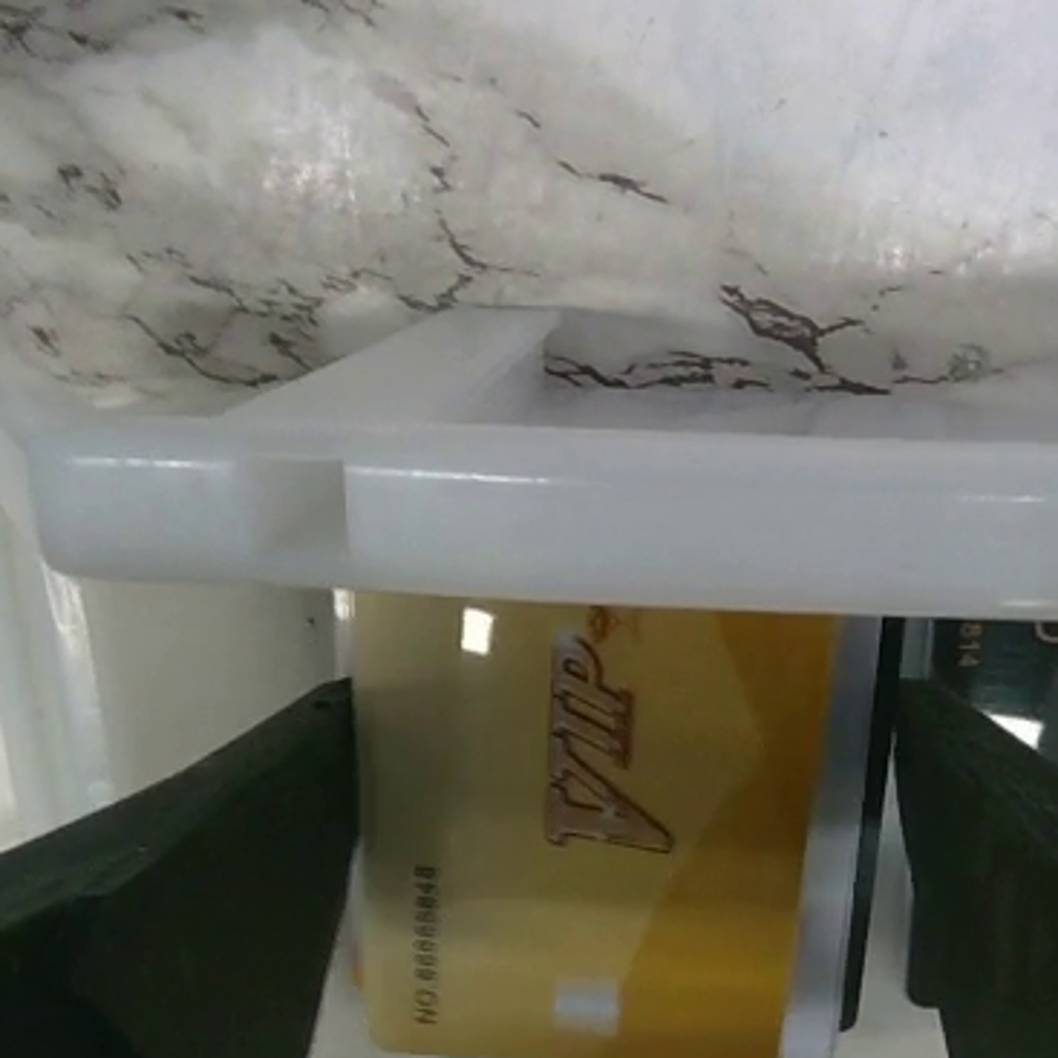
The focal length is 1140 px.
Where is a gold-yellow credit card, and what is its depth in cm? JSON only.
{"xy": [595, 776], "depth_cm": 13.2}
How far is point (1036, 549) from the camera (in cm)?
7.1
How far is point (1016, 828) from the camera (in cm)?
9.8
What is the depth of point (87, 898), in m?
0.08
